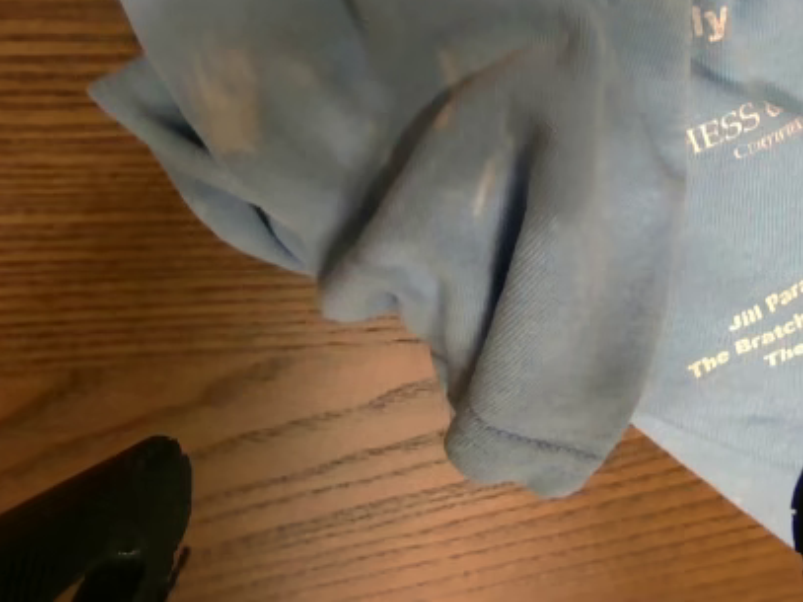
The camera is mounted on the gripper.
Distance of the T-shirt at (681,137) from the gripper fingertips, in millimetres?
About 85 mm straight-line.
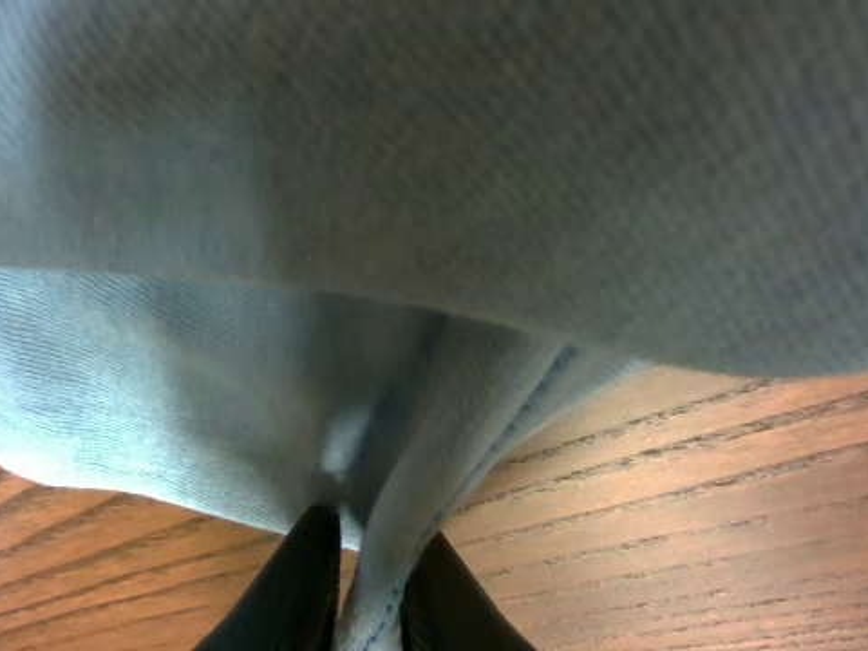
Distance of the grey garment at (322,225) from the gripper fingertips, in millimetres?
About 65 mm straight-line.
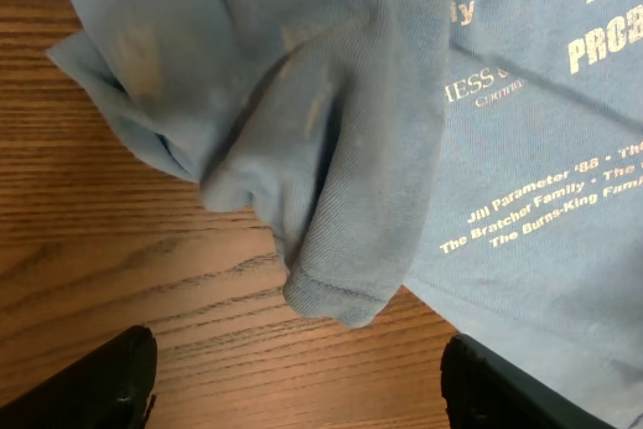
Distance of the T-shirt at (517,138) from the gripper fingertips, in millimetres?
About 119 mm straight-line.
